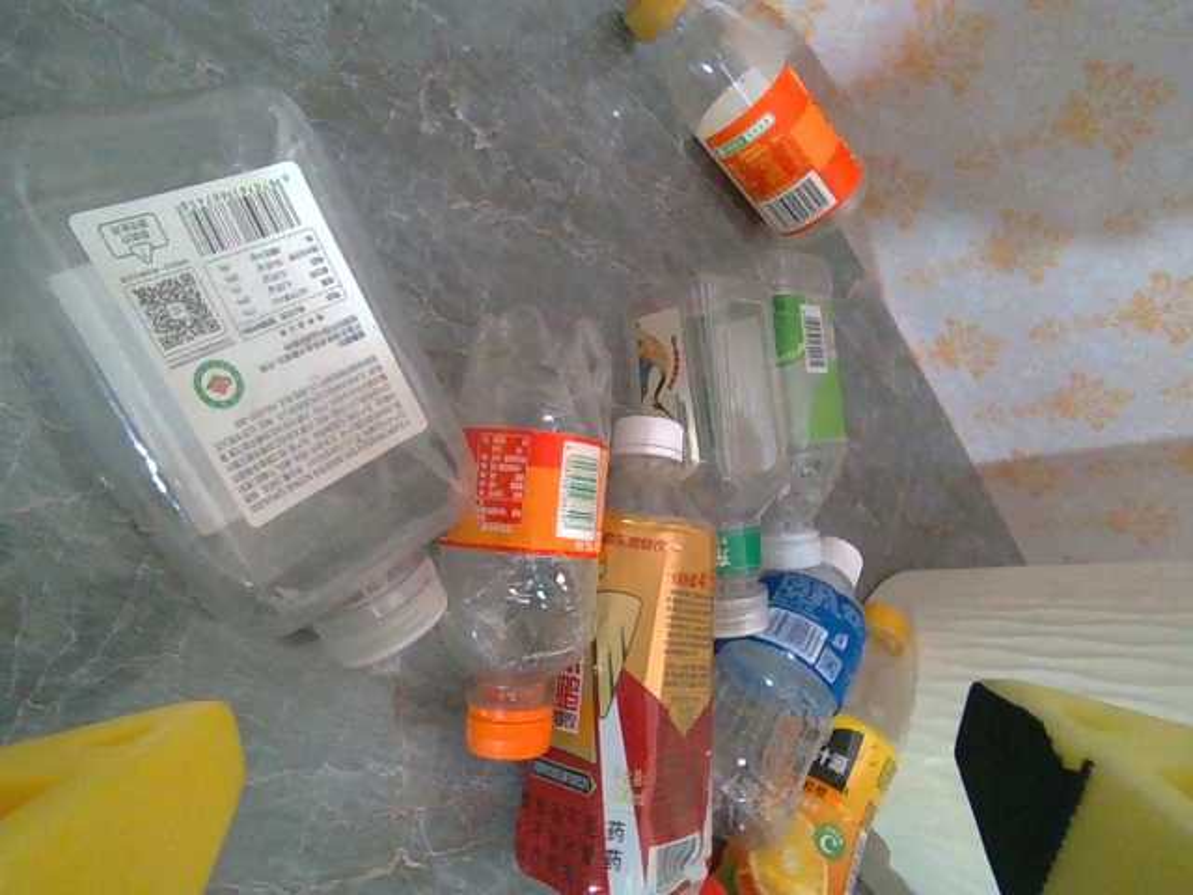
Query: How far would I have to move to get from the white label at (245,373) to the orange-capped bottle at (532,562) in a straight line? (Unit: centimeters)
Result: 11 cm
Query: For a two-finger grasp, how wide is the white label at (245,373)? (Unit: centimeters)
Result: 6 cm
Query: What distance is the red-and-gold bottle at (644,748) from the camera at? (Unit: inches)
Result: 10 in
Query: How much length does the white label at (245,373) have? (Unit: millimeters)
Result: 84 mm
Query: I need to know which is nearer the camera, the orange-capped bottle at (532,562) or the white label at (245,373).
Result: the white label
